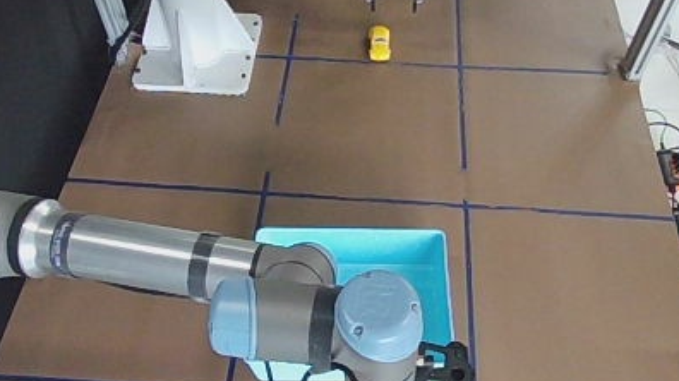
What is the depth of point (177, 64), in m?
1.437
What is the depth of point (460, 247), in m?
1.183
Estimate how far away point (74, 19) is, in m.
1.460
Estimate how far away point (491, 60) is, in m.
1.481
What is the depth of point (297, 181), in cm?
127.0
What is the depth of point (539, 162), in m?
1.304
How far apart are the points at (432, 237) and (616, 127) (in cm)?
54.7
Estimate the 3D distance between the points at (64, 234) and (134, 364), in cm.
40.7
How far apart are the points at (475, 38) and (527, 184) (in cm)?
44.5
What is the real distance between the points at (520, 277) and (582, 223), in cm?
18.1
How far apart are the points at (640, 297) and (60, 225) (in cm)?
94.5
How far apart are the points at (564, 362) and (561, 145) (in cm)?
48.8
